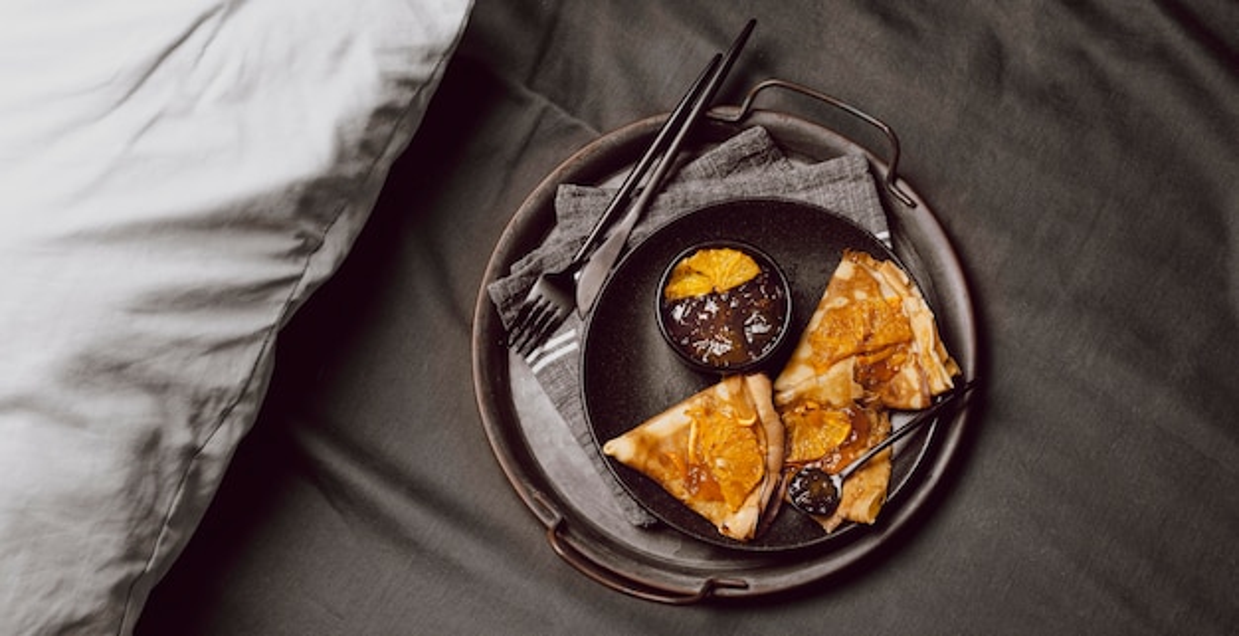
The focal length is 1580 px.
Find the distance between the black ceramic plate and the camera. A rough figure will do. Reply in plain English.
About 937 mm.
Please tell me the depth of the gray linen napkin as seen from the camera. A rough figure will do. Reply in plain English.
Approximately 954 mm.
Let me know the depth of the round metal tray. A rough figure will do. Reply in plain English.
948 mm.
